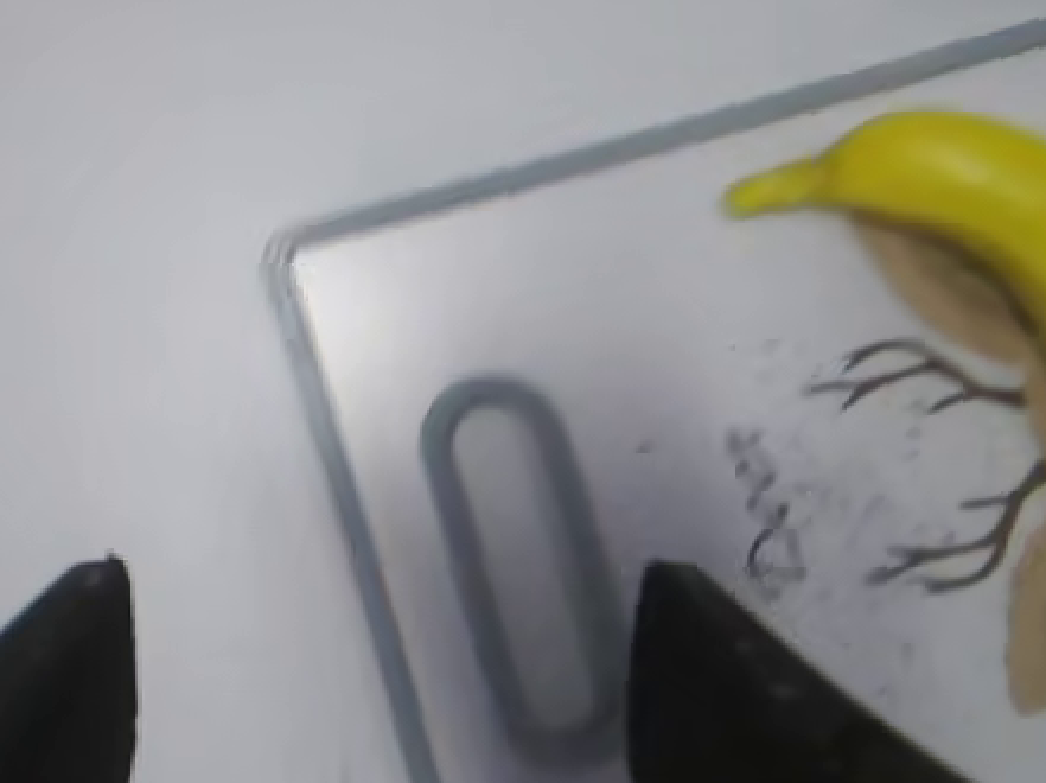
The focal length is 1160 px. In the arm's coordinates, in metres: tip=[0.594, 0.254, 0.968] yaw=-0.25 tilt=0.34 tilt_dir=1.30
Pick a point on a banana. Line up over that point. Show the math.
Banana: at (976, 181)
Going straight down, the gripper lands at: (367, 446)
Offset right in the image ≈ 0.148 m
Offset up in the image ≈ 0.071 m
Image right, in the arm's axes = (cos(yaw), sin(yaw)) = (cos(-0.25), sin(-0.25)) = (0.969, -0.247)
Image up, in the arm's axes = (-sin(yaw), cos(yaw)) = (0.247, 0.969)
Move = offset right × image right + offset up × image up = 0.148 × (0.969, -0.247) + 0.071 × (0.247, 0.969) = (0.161, 0.032) m
Goal = tip + move = (0.594, 0.254) + (0.161, 0.032) = (0.755, 0.286) m
Distance to move = √(0.161² + 0.032²) = 0.164 m
Lined up before moving (within 0.02 m)? 0.164 ≥ 0.02, so no
